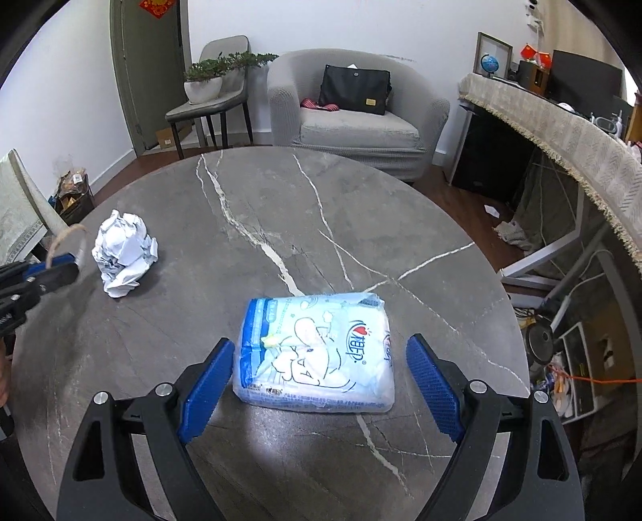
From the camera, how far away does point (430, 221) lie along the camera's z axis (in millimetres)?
197

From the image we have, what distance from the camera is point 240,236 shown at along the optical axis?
7.13 inches

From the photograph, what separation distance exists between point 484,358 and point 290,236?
0.16 meters

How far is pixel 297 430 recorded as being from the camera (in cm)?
9.8

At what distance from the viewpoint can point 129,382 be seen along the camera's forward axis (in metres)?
0.10

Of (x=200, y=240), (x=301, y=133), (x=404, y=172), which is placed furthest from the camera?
(x=404, y=172)

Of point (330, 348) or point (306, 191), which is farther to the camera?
point (306, 191)

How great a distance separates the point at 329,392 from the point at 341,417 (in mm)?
22

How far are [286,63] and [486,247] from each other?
119.2 cm

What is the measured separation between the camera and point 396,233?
185mm

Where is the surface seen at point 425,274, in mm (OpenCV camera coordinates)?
(72, 3, 159)

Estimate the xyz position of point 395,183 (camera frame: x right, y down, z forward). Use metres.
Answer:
(0.078, -0.089, 0.235)

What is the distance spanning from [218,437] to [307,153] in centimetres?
29.3

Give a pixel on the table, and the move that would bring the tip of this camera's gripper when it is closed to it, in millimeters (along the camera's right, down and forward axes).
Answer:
(361, 221), offset (32, -76, 64)

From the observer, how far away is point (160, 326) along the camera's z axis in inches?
5.12

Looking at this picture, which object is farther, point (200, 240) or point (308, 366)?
point (200, 240)

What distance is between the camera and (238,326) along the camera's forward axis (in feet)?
0.44

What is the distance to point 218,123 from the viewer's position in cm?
141.5

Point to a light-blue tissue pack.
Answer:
[317,357]
